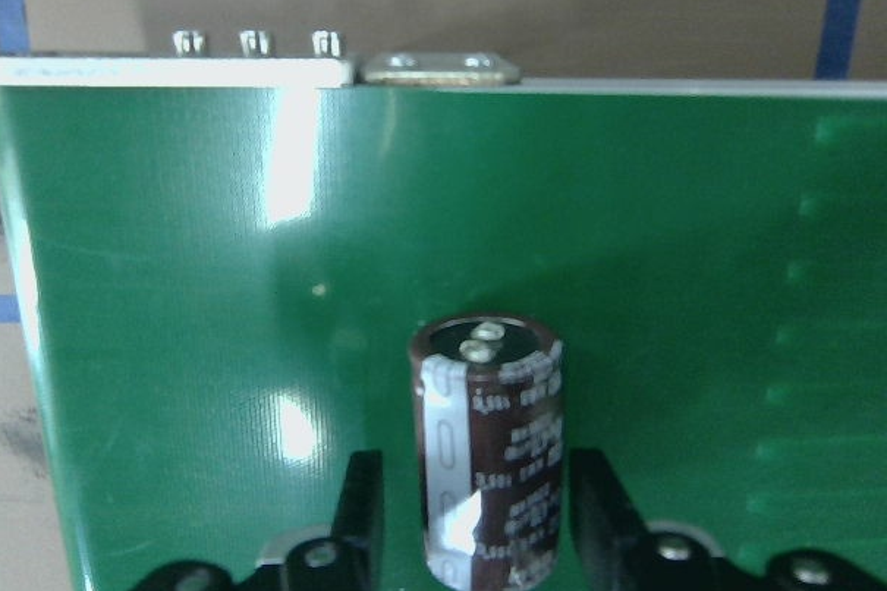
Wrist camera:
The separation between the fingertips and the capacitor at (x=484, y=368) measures 4.8cm.
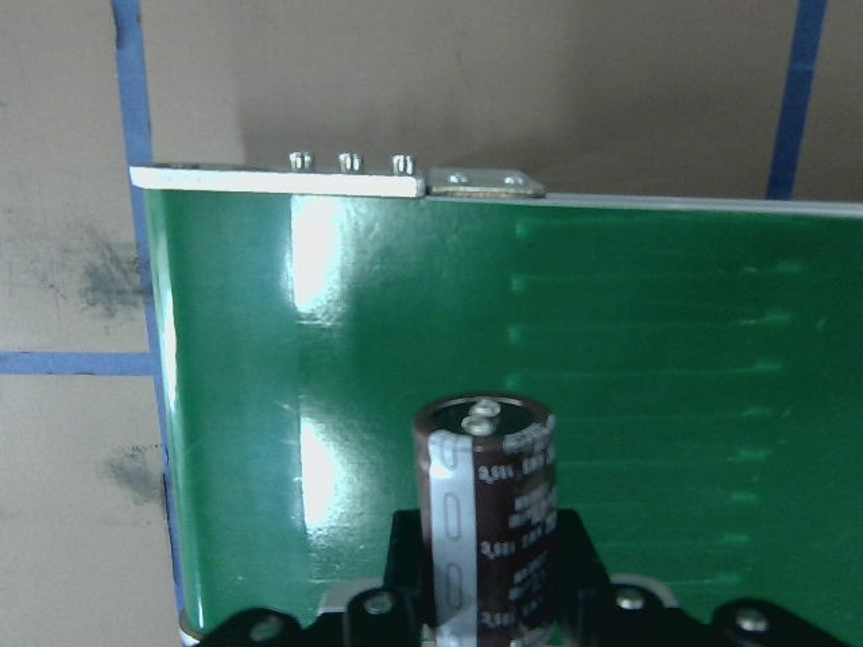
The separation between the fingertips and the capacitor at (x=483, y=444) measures 4.7cm.
